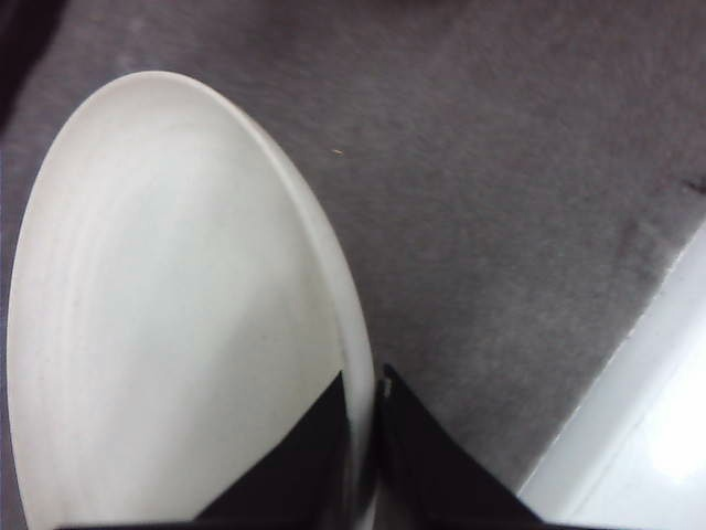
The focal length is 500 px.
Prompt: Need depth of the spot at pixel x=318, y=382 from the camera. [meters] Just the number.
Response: 0.14

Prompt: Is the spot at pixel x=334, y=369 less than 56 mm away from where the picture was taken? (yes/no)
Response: No.

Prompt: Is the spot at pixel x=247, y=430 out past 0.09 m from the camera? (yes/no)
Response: Yes.

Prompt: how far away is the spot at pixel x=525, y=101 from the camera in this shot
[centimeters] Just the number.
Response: 19

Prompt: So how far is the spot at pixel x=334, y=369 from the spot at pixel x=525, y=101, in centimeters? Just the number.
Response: 13

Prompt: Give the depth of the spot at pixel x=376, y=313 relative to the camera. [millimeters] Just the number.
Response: 200

